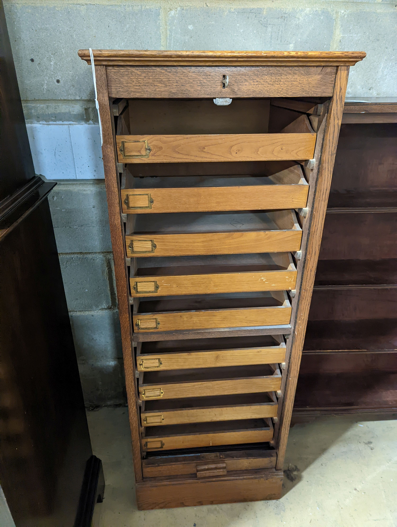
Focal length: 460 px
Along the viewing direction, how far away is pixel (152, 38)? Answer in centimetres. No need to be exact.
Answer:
approx. 118 centimetres
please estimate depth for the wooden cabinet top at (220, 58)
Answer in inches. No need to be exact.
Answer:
approx. 32 inches
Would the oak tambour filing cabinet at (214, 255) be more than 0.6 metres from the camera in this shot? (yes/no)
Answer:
yes
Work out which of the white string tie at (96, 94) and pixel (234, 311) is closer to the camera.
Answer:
the white string tie at (96, 94)
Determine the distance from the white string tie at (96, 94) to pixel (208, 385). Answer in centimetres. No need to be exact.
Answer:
approx. 73 centimetres
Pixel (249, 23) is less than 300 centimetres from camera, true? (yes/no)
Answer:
yes
